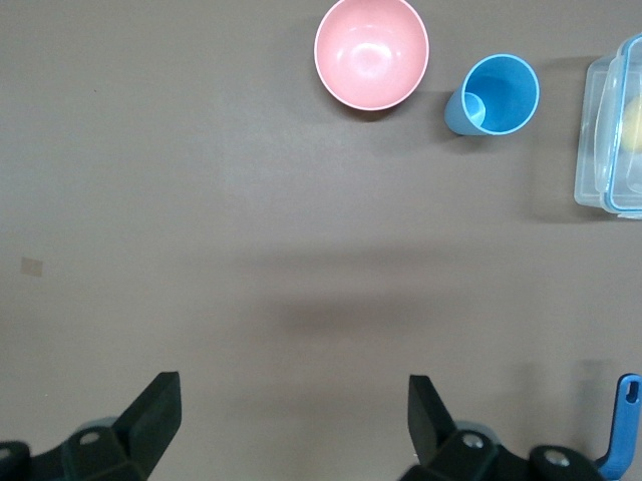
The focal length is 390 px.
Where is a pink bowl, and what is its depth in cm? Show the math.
Position in the image: (371, 42)
Endpoints: (314, 55), (427, 55)
Apparent size = 427 - 314 = 113 px
Real size ~ 13.4 cm
Depth = focal length * real size / apparent size = 390 * 13.4 / 113 = 46.2 cm
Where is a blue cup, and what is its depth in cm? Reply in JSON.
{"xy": [496, 100], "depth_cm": 47.6}
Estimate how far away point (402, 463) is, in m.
0.587
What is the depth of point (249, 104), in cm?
51.3
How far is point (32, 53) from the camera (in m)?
0.503
